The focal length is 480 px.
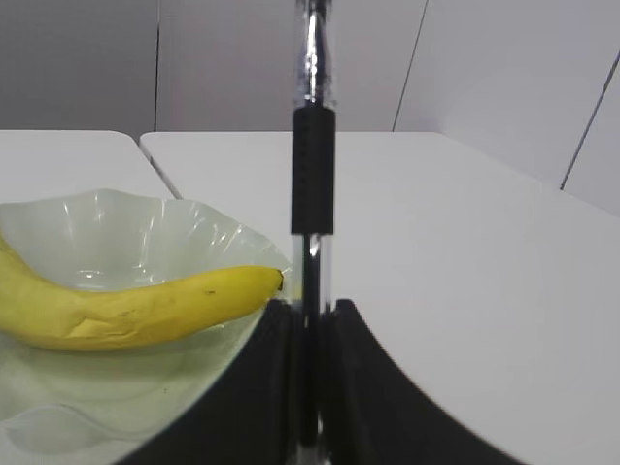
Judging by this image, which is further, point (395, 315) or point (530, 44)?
point (530, 44)

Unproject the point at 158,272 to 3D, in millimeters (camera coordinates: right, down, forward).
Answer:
(-117, 31, 372)

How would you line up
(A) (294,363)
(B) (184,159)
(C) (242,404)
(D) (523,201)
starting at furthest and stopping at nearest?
(D) (523,201), (B) (184,159), (A) (294,363), (C) (242,404)

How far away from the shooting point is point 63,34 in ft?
3.423

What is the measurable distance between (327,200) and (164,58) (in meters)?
1.253

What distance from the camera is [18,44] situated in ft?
3.268

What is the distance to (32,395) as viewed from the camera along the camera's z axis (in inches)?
10.61

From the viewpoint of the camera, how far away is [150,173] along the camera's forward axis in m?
0.555

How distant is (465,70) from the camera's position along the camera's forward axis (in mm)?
939

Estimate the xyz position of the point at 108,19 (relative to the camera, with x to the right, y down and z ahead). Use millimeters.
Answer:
(-464, -490, 1089)

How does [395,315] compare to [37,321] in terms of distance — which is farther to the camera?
[395,315]

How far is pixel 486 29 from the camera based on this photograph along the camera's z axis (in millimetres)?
888

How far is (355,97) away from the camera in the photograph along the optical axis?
1257 mm

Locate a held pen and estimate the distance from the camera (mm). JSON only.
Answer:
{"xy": [312, 192], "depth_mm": 107}

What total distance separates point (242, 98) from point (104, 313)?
1145mm

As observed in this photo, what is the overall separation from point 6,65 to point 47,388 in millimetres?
982

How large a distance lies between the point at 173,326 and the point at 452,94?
0.850 metres

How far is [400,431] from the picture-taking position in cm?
6.7
